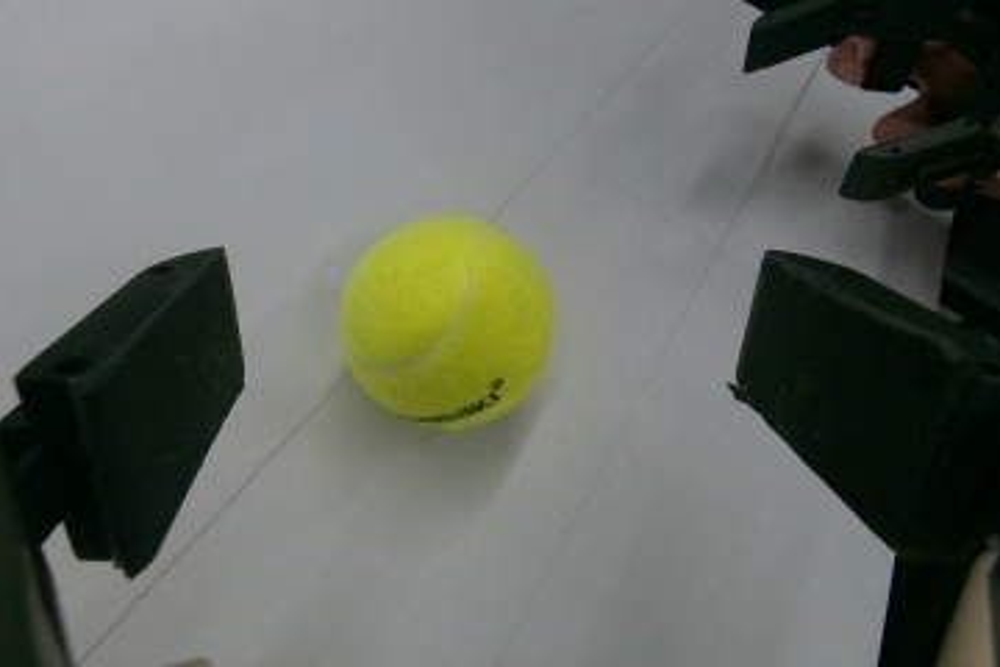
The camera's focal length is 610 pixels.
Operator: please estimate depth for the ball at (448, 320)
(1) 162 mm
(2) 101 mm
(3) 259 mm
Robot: 1
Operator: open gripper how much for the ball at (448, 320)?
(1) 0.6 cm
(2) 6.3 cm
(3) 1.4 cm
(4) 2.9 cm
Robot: 2
